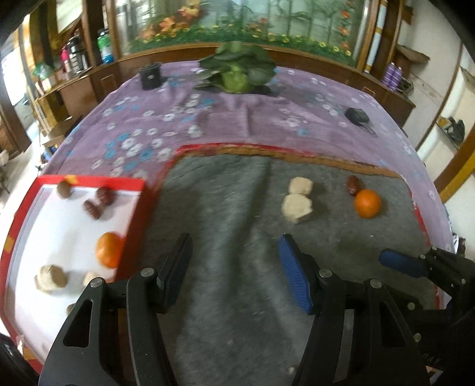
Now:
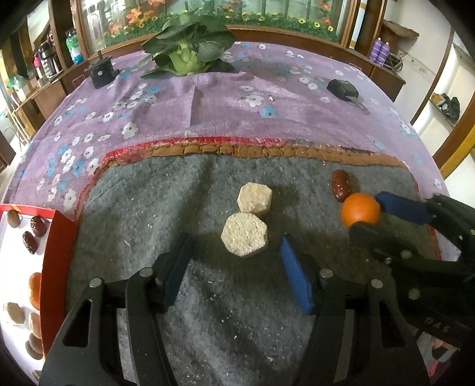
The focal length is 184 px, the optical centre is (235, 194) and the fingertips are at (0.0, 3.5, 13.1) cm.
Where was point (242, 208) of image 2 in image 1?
[294, 191]
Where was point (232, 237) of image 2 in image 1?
[289, 207]
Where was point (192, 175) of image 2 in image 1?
[259, 168]
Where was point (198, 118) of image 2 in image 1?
[252, 130]
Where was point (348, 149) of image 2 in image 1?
[358, 163]
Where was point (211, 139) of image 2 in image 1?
[267, 147]
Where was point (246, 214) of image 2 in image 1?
[297, 195]
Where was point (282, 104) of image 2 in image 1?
[313, 127]
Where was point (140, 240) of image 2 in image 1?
[220, 209]
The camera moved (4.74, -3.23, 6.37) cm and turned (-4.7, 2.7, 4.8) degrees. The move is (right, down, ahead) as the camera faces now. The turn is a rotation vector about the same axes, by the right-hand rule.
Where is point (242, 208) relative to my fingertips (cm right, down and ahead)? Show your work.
In image 1: (294, 191)
Lens distortion: small
Without the rotation = (294, 191) rotated by (4.7, -2.7, -4.8) degrees = (284, 171)
Shift in x = 284 - 242 = 42 px
Pixels from centre = 284 - 235 = 49 px
Depth = (focal length * move right - pixels from centre * move ahead) / shift = (184 * 4.74 - 49 * 6.37) / 42 = (872.16 - 312.13) / 42 = 560.03 / 42 = 13.3 cm
Right of the camera = (x - centre x) * depth / focal length = (242 - 235) * 13.3 / 184 = 0.5 cm
Down from the camera = (y - centre y) * depth / focal length = (208 - 194) * 13.3 / 184 = 1.0 cm
Offset = (right, down, depth) - fingertips = (0.5, 1.0, 13.3) - (0.0, 3.5, 13.1) = (0.5, -2.5, 0.2) cm
Is that point where the fingertips would close? no
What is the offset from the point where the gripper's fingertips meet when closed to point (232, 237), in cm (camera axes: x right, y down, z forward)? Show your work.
In image 1: (289, 207)
Lens distortion: small
Without the rotation = (289, 207) rotated by (4.7, -2.7, -4.8) degrees = (280, 188)
Shift in y = 188 - 237 = -49 px
Pixels from centre = 188 - 194 = -6 px
Depth = (focal length * move down - pixels from centre * move ahead) / shift = (184 * (-3.23) - (-6) * 6.37) / (-49) = (-594.32 - (-38.22)) / (-49) = -556.1 / (-49) = 11.3 cm
Right of the camera = (x - centre x) * depth / focal length = (232 - 235) * 11.3 / 184 = -0.2 cm
Down from the camera = (y - centre y) * depth / focal length = (237 - 194) * 11.3 / 184 = 2.6 cm
Offset = (right, down, depth) - fingertips = (-0.2, 2.6, 11.3) - (0.0, 3.5, 13.1) = (-0.2, -0.9, -1.8) cm
Is that point where the fingertips would close? maybe
